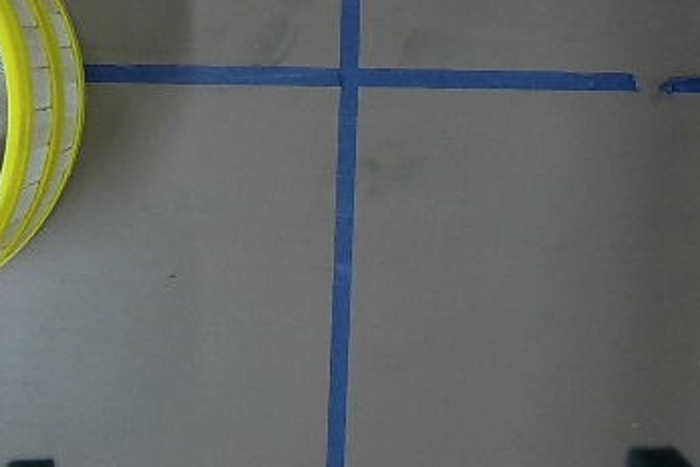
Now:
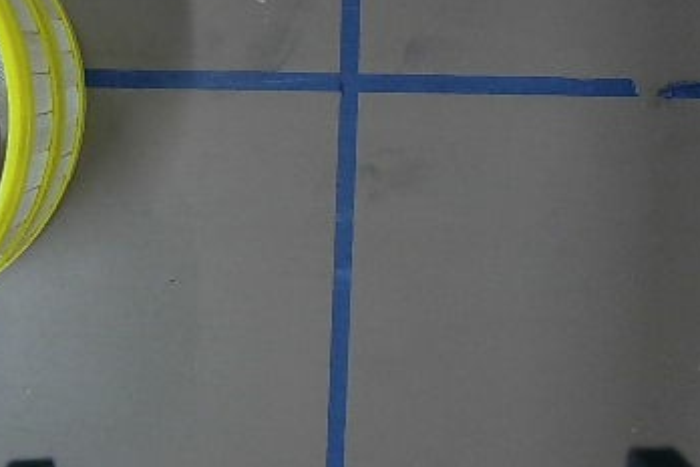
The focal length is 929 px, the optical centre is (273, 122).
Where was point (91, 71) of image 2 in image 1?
[90, 66]
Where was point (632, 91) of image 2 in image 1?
[633, 86]
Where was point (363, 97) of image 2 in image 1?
[363, 92]
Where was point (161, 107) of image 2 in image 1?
[161, 102]
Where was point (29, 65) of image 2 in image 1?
[28, 60]
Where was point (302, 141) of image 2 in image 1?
[302, 137]
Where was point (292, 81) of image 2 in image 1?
[292, 76]
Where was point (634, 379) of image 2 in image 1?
[635, 374]
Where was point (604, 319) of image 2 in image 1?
[604, 314]
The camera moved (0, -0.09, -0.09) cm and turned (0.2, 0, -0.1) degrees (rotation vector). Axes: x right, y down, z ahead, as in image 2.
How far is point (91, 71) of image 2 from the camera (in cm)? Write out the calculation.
Match in image 1: (90, 66)
Lens distortion: small
Corrected for the turn = (90, 66) rotated by (-0.2, 0, 0.1) degrees = (90, 69)
Shift in y = 69 - 71 = -2 px, too small to triangulate
Depth ~ 49.1 cm
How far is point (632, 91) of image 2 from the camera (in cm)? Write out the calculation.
Match in image 1: (633, 86)
Lens distortion: small
Corrected for the turn = (633, 86) rotated by (-0.2, 0, 0.1) degrees = (633, 90)
Shift in x = 633 - 632 = 1 px, too small to triangulate
Depth ~ 49.5 cm
